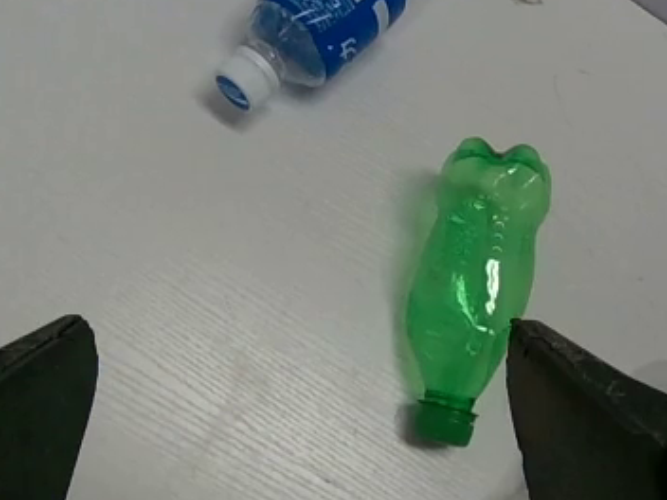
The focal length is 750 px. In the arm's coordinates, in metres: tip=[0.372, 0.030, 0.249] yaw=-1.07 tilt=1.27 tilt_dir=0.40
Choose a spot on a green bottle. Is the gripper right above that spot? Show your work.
Green bottle: pixel (472, 286)
Spot straight below the gripper: (172, 452)
Gap right in the image: about 0.138 m
Gap up in the image: about 0.081 m
Image right, in the arm's axes = (cos(yaw), sin(yaw)) = (cos(-1.07), sin(-1.07)) = (0.480, -0.877)
Image up, in the arm's axes = (-sin(yaw), cos(yaw)) = (0.877, 0.480)
Move = gap right * image right + gap up * image up = 0.138 * (0.480, -0.877) + 0.081 * (0.877, 0.480) = (0.137, -0.082) m
Target = tip + move = (0.372, 0.030) + (0.137, -0.082) = (0.509, -0.052) m
Distance to move = sqrt(0.137^2 + (-0.082)^2) = 0.160 m
Lined up (within 0.02 m)? 0.160 >= 0.02, so no
